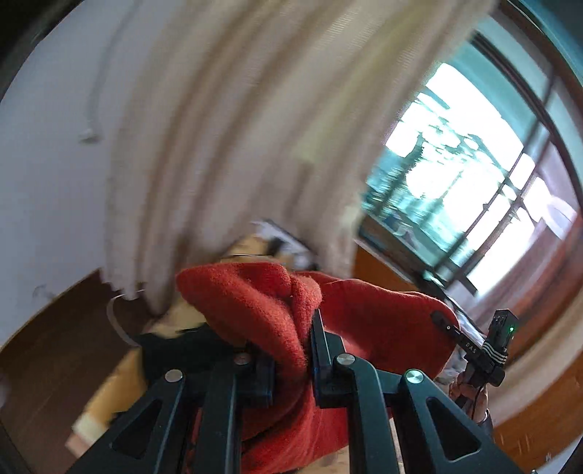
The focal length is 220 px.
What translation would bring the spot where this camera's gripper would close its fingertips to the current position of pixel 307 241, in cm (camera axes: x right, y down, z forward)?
(3.5, -7.3, 47.1)

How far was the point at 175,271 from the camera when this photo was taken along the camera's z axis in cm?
78.0

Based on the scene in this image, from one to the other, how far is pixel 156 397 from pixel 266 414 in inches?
1.78

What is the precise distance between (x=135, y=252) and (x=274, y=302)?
91.1 cm

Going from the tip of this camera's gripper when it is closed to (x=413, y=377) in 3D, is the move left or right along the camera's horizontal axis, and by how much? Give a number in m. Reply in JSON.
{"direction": "right", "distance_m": 0.043}

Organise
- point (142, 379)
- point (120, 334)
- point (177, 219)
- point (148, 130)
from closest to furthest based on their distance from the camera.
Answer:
point (142, 379) < point (148, 130) < point (177, 219) < point (120, 334)

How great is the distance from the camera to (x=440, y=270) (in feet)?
2.42

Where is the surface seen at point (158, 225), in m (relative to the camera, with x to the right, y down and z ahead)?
(-0.486, -0.109, 0.692)

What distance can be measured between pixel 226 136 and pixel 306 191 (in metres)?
0.26

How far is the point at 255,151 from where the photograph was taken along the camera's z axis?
513 millimetres

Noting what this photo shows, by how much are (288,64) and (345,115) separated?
0.19 m

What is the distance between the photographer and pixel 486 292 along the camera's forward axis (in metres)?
1.55

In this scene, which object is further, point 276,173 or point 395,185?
point 395,185

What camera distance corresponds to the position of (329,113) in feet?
1.45

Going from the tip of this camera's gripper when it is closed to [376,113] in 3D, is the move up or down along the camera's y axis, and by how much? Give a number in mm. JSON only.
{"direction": "up", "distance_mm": 339}

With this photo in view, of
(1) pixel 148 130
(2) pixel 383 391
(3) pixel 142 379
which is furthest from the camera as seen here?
(1) pixel 148 130

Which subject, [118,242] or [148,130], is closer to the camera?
[148,130]

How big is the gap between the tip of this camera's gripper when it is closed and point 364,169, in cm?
44.4

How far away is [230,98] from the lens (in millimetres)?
454

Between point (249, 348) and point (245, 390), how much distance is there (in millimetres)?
21

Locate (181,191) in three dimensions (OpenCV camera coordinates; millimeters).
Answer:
(-346, -198, 603)

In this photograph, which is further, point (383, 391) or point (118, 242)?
point (118, 242)

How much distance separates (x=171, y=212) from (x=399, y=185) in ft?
4.17

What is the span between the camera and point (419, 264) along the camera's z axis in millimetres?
702

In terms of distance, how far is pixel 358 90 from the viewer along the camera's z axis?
379 mm

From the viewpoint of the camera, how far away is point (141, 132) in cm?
49.3

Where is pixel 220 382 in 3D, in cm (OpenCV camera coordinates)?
(-2.5, 4.3, 6.6)
